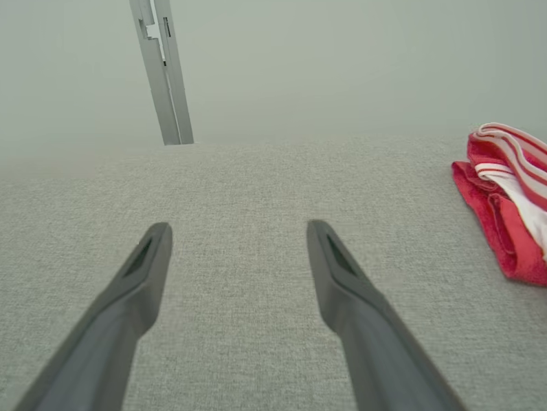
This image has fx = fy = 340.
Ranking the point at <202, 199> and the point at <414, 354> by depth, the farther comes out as the point at <202, 199>.
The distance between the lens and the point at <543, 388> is 18.2 centimeters.
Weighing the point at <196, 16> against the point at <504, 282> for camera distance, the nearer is the point at <504, 282>.
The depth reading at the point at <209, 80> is 69.4 centimeters.
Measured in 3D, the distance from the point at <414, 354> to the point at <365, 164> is 31.3 centimeters.
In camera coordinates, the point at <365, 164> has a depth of 36.7 centimeters.
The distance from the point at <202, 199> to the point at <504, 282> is 23.5 centimeters.
